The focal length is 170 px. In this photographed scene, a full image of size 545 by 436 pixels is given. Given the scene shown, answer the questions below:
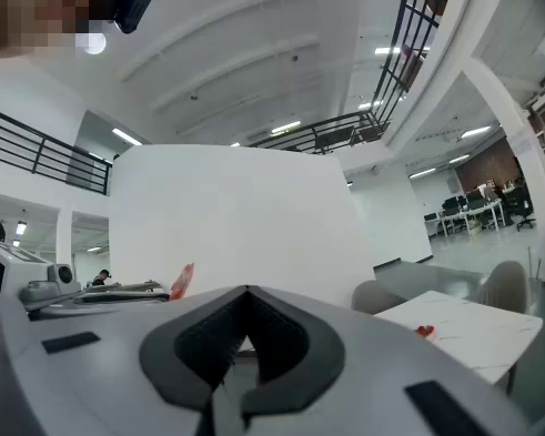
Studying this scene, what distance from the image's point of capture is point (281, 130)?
21.304 feet

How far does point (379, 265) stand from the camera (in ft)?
13.149

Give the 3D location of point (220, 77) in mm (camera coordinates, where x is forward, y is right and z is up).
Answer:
(3837, -1443, 4171)

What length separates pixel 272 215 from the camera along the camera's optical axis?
182.1 centimetres

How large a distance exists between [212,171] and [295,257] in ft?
4.831

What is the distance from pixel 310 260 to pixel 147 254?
2245mm

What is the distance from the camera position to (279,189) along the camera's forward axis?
184.6 cm

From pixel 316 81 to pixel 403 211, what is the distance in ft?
16.062

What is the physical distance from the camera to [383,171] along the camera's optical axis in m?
4.254

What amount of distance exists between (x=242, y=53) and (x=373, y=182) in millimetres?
5105

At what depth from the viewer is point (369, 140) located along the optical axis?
344.1 cm

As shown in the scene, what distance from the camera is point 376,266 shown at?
4012 mm

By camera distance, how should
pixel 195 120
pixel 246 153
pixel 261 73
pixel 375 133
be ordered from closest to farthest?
pixel 246 153
pixel 375 133
pixel 261 73
pixel 195 120

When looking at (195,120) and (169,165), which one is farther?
(195,120)

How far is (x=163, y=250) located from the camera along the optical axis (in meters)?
2.002

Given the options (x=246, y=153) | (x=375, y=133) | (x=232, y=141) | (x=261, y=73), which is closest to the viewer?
(x=246, y=153)

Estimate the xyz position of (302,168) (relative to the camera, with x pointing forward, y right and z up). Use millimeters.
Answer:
(1838, 344, 559)

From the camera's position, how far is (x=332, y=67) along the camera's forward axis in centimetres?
375.6

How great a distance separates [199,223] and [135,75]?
5041mm

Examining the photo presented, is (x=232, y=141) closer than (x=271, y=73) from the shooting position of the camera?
No

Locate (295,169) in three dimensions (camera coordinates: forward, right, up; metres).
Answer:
(1.848, 0.270, 0.549)

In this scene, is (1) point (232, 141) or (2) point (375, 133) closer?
(2) point (375, 133)

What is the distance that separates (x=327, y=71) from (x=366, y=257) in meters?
5.617
